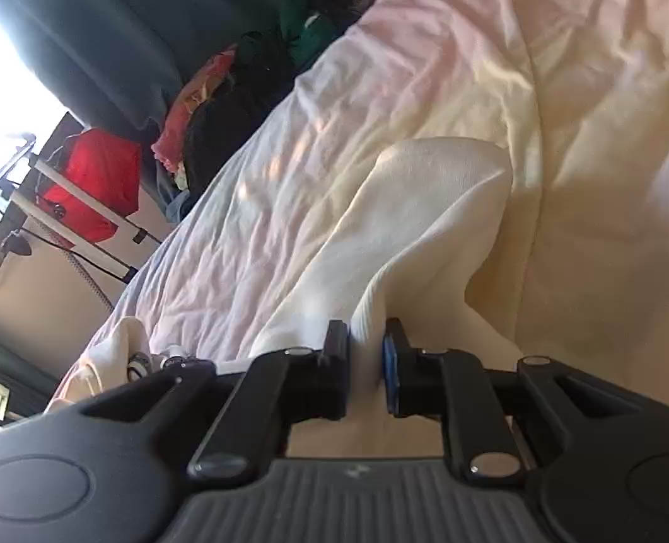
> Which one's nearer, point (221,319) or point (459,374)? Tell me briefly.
From the camera's viewpoint, the closer of point (221,319) and point (459,374) is point (459,374).
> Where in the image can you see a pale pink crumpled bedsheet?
(668,17)
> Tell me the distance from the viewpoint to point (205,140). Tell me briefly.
Point (205,140) has a depth from the camera of 110.2 centimeters.
